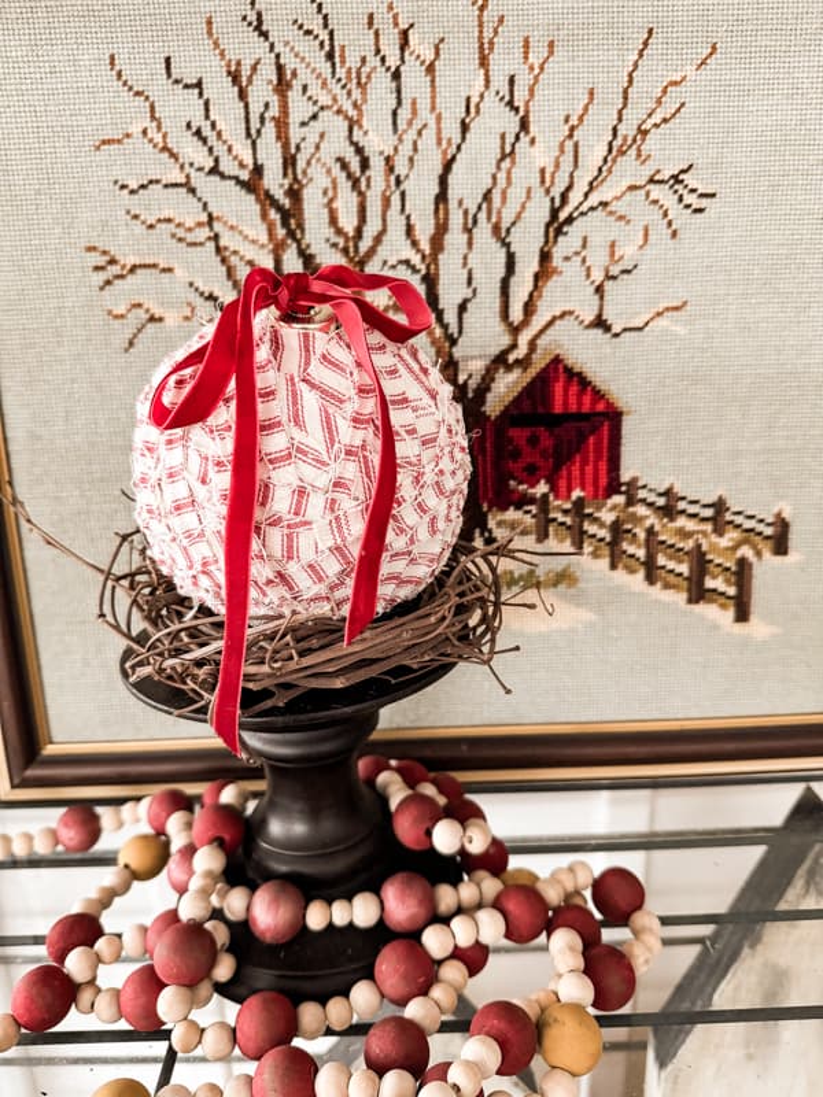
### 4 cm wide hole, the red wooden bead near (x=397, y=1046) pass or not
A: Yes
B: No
A: Yes

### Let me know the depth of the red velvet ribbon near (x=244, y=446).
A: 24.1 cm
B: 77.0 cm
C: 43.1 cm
C: 43.1 cm

